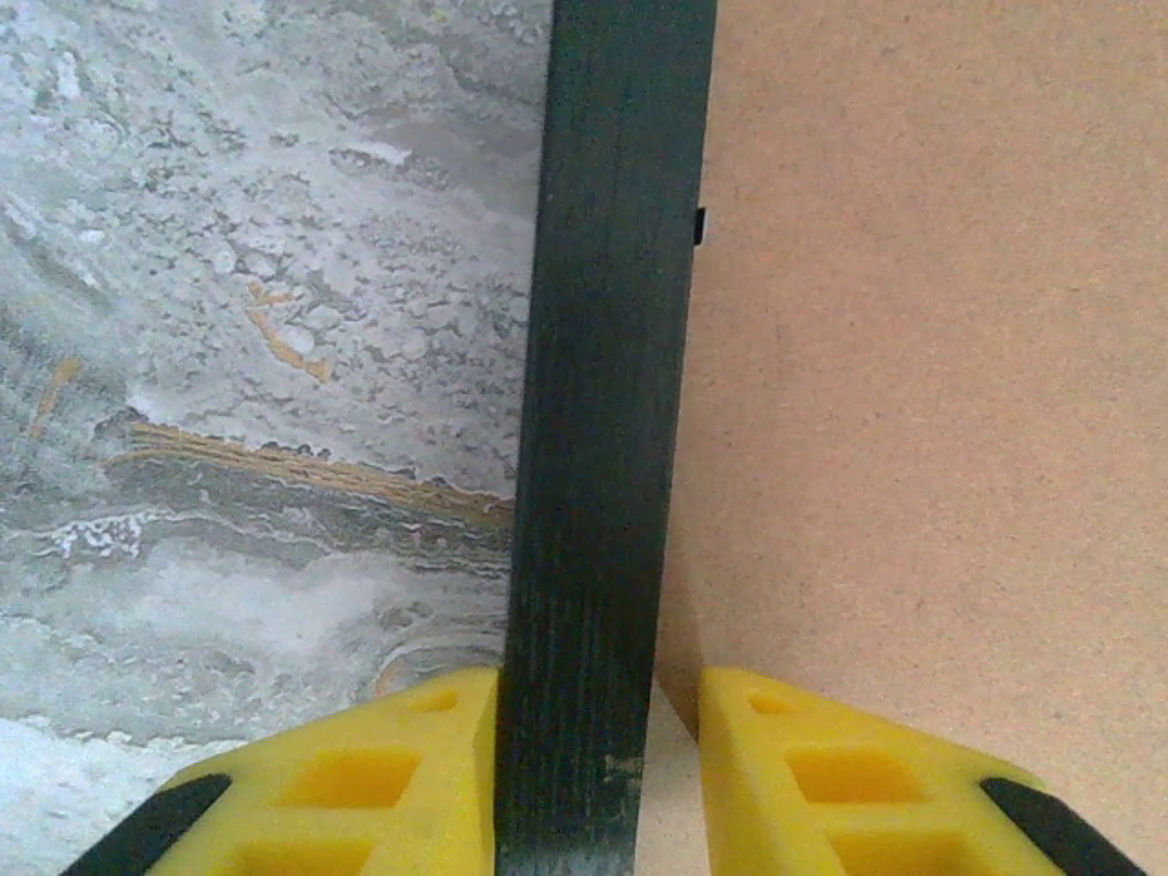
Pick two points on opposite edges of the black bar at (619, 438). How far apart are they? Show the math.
True span ≈ 1.7 cm
Edge pixels: (523, 430), (672, 443)
Span in pixels = √((672 − 523)² + (443 − 430)²) = 150 px
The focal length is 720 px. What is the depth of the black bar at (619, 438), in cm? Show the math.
Distance = focal length × true span ÷ span in pixels = 720 × 1.7 ÷ 150 = 8.2 cm
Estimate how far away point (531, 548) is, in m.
0.079
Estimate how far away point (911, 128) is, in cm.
10.1
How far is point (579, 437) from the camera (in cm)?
7.9
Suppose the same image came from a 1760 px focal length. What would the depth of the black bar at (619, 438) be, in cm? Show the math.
Distance = focal length × true span ÷ span in pixels = 1760 × 1.7 ÷ 150 = 19.9 cm
